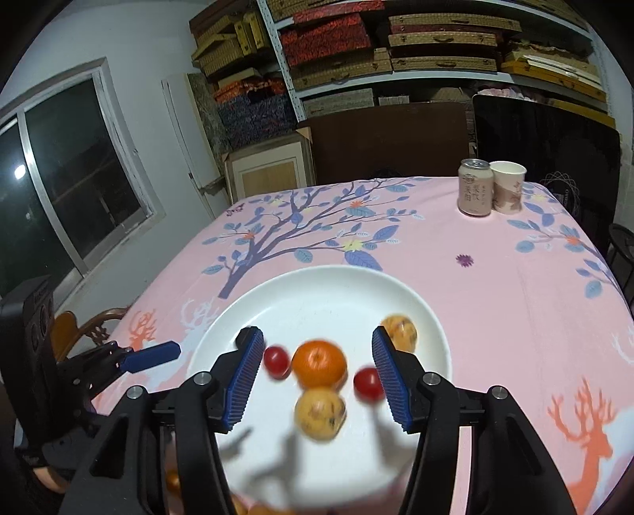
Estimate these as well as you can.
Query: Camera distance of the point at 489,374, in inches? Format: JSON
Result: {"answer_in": 6.7}
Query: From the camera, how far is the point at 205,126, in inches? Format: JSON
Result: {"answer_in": 51.6}
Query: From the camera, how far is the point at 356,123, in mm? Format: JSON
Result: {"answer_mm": 1076}
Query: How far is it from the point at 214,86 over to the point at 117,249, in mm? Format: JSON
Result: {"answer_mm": 1261}
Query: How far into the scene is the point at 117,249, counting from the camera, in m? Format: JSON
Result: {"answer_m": 0.964}
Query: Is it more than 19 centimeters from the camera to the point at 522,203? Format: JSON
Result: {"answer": true}
